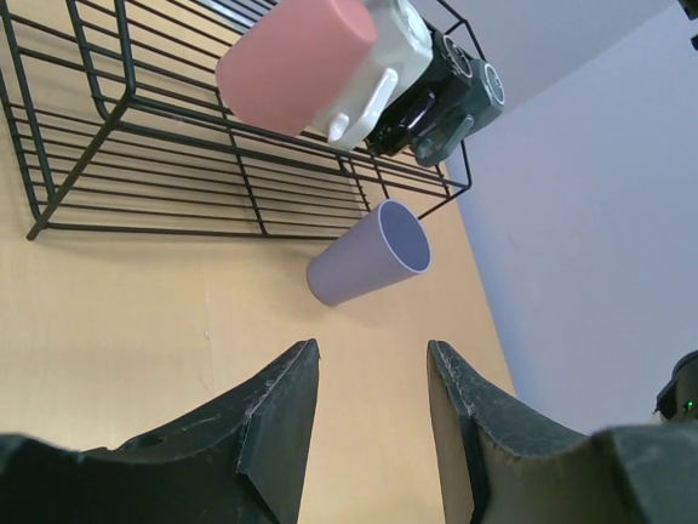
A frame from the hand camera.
gap fingertips the white mug - 31 cm
TCP lateral offset to the pink cup - left by 6 cm
the rack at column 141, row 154 L-R distance from jaws - left by 22 cm
